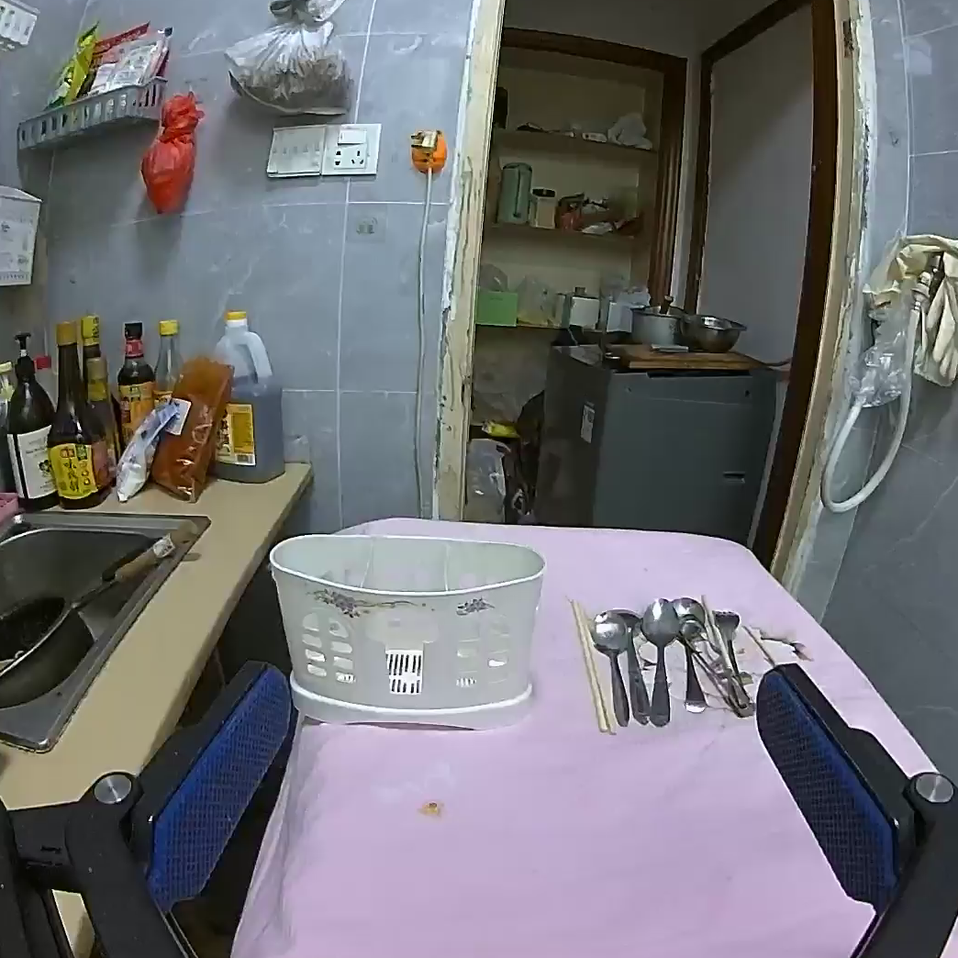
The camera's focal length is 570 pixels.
Which border of the frame, right or left, lies nearest the doorway?
Right.
If the camera pans right, will the doorway drift toward the middle of the frame?
Yes.
